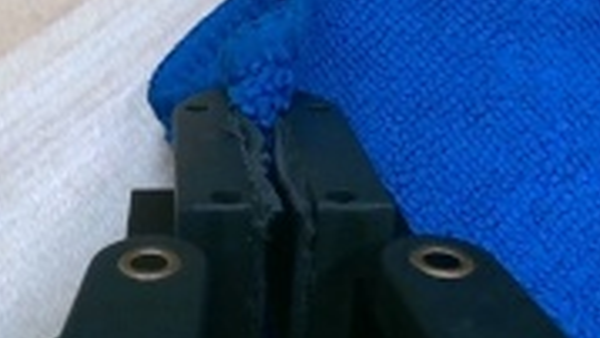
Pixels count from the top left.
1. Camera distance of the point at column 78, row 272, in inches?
4.4 inches
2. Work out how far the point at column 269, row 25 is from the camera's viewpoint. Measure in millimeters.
102 millimeters
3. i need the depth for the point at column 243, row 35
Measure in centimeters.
10.2 centimeters
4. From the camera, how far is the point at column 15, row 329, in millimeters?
107 millimeters
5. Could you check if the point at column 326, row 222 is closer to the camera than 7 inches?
yep
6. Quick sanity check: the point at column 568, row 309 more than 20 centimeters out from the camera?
nope
